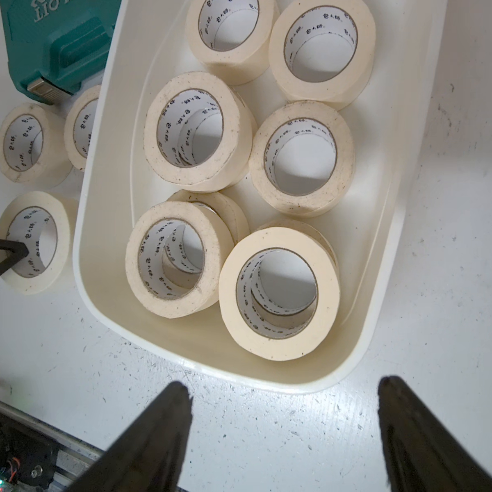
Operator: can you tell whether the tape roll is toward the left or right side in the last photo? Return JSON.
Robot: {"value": "right"}
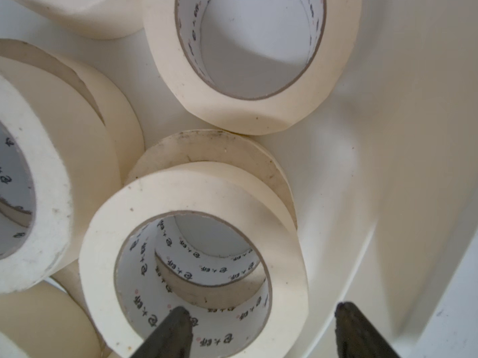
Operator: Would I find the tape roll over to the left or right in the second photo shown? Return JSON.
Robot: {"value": "left"}
